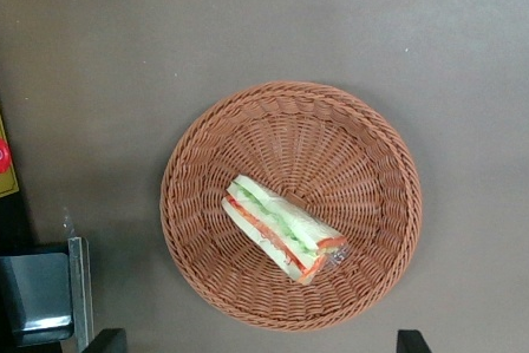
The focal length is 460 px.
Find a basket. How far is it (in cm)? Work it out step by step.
Location: (366, 149)
Opposite edges: (171, 254), (412, 158)
Size in the image = √((412 - 171)² + (254 - 158)²) = 259 px
Real size ≈ 29.4 cm
Depth = focal length × real size / size in the image = 460 × 29.4 / 259 = 52.2 cm
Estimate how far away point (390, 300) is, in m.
0.599
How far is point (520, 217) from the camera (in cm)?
56.7
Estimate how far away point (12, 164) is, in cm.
54.9
